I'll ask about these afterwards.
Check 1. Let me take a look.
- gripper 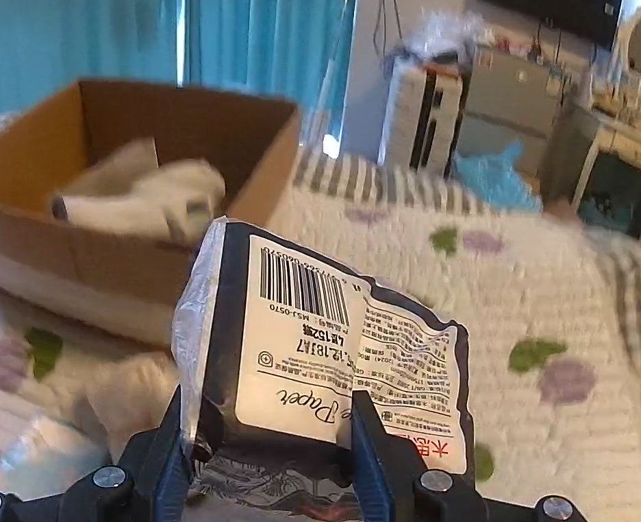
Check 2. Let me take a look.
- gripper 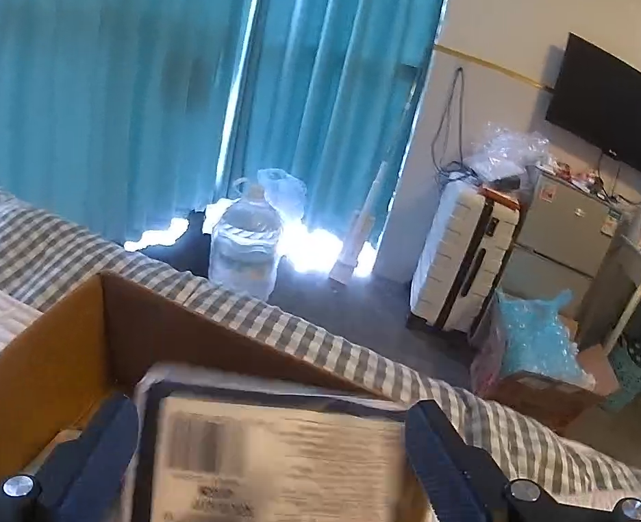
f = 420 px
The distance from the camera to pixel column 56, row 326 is 19.6 cm.
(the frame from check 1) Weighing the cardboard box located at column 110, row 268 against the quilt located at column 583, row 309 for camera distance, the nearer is the cardboard box.
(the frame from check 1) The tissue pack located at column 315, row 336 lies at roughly 11.2 cm from the camera.
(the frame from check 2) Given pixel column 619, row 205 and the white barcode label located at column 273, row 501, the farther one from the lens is pixel column 619, row 205.
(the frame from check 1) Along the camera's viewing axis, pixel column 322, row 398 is 10.1 cm out.
